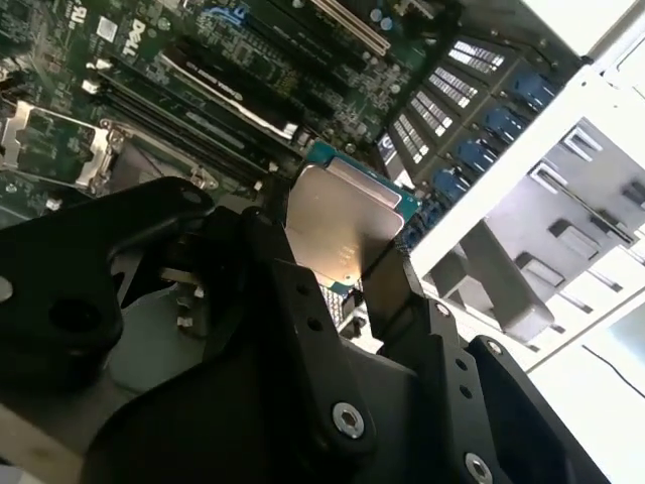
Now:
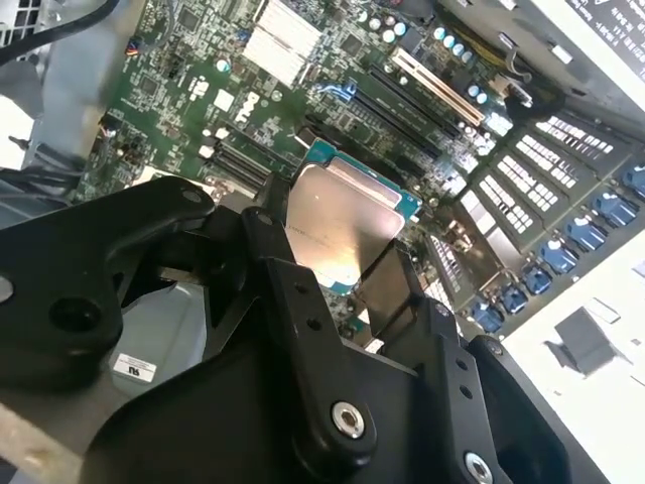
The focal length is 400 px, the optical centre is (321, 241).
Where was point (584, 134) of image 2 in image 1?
[485, 52]
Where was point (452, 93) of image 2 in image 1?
[353, 18]
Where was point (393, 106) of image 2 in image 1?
[293, 36]
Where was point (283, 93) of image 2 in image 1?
[171, 21]
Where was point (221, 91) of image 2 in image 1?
[102, 18]
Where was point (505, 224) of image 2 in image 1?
[408, 161]
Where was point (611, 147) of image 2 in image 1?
[503, 58]
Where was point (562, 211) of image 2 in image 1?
[453, 131]
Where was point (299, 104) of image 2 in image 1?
[190, 34]
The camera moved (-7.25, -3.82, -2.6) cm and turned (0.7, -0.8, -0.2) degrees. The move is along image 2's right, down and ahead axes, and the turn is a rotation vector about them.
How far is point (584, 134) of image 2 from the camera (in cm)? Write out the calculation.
In image 1: (485, 52)
Lens distortion: small
With the camera's turn undone = (485, 52) rotated by (-0.7, 0.8, 0.2) degrees = (491, 57)
Disparity in x = 491 - 584 = -93 px
Pixels from centre = 491 - 321 = 170 px
Depth = (focal length × move right - pixels from centre × move ahead) / disparity = (400 × (-7.25) - 170 × (-2.6)) / (-93) = (-2900 - (-442)) / (-93) = -2458 / (-93) = 26.4 cm
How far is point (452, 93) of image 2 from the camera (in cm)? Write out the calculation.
In image 1: (353, 18)
Lens distortion: small
With the camera's turn undone = (353, 18) rotated by (-0.7, 0.8, 0.2) degrees = (359, 24)
Disparity in x = 359 - 452 = -93 px
Pixels from centre = 359 - 321 = 38 px
Depth = (focal length × move right - pixels from centre × move ahead) / disparity = (400 × (-7.25) - 38 × (-2.6)) / (-93) = (-2900 - (-98.8)) / (-93) = -2801.2 / (-93) = 30.1 cm
